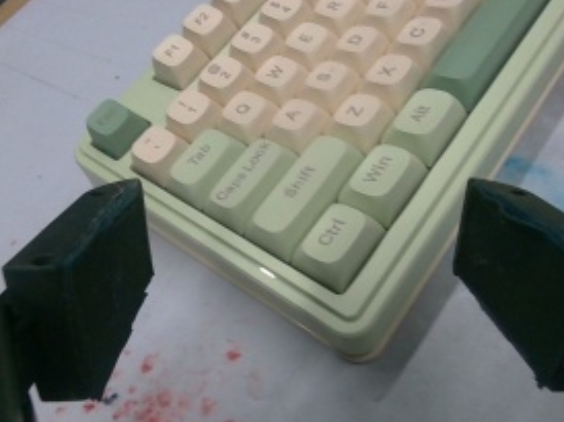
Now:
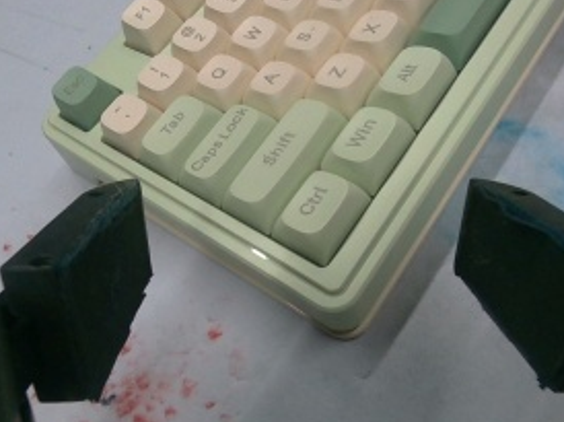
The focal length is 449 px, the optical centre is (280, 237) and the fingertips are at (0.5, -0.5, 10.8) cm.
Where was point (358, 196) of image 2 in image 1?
[374, 228]
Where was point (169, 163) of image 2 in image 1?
[196, 192]
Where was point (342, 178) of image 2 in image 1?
[359, 210]
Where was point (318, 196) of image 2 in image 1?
[336, 227]
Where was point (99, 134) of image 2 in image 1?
[129, 163]
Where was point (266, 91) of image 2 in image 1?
[288, 127]
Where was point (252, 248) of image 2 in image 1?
[273, 274]
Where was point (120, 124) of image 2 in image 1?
[149, 154]
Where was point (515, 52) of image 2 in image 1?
[522, 95]
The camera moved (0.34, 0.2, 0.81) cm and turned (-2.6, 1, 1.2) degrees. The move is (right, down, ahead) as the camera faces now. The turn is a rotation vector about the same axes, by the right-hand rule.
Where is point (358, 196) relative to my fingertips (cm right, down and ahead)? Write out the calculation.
Match in image 1: (374, 228)
Lens distortion: small
Corrected for the turn = (374, 228) rotated by (2.6, -1, -1.2) degrees = (366, 206)
Parallax in y = 206 - 196 = 10 px
Pixels from centre = 206 - 237 = -31 px
Depth = (focal length · move down - pixels from centre · move ahead) / parallax = (449 · 0.2 - (-31) · 0.81) / 10 = (89.8 - (-25.11)) / 10 = 114.91 / 10 = 11.5 cm
Right of the camera = (x - centre x) · depth / focal length = (358 - 280) · 11.5 / 449 = 2.0 cm
Down from the camera = (y - centre y) · depth / focal length = (196 - 237) · 11.5 / 449 = -1.1 cm
From the fingertips = (right, down, depth) - fingertips = (2.0, -1.1, 11.5) - (0.5, -0.5, 10.8) = (1.5, -0.6, 0.7) cm
Would the fingertips close on that exact spot? maybe
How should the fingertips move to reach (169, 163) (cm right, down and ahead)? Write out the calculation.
Match in image 1: (196, 192)
Lens distortion: small
Corrected for the turn = (196, 192) rotated by (2.6, -1, -1.2) degrees = (186, 173)
Parallax in x = 186 - 169 = 17 px
Pixels from centre = 186 - 280 = -94 px
Depth = (focal length · move right - pixels from centre · move ahead) / parallax = (449 · 0.34 - (-94) · 0.81) / 17 = (152.66 - (-76.14)) / 17 = 228.8 / 17 = 13.5 cm
Right of the camera = (x - centre x) · depth / focal length = (169 - 280) · 13.5 / 449 = -3.3 cm
Down from the camera = (y - centre y) · depth / focal length = (163 - 237) · 13.5 / 449 = -2.2 cm
From the fingertips = (right, down, depth) - fingertips = (-3.3, -2.2, 13.5) - (0.5, -0.5, 10.8) = (-3.8, -1.7, 2.7) cm
Would the fingertips close on that exact spot? no
